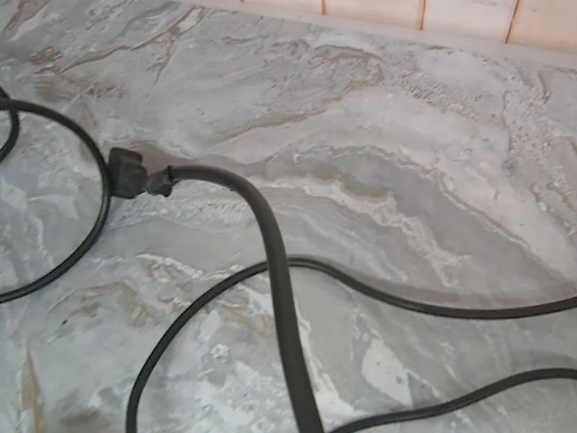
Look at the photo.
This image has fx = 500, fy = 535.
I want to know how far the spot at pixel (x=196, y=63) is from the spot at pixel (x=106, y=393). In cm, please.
22.0 centimetres
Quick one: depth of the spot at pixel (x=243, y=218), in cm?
30.8 centimetres
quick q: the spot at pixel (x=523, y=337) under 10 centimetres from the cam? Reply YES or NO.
NO
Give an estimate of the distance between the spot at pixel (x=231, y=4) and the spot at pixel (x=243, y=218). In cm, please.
17.9 centimetres
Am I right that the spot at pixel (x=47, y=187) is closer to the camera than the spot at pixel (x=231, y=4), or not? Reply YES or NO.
YES
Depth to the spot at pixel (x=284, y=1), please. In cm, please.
41.1 centimetres
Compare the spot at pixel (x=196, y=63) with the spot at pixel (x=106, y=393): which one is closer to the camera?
The spot at pixel (x=106, y=393)
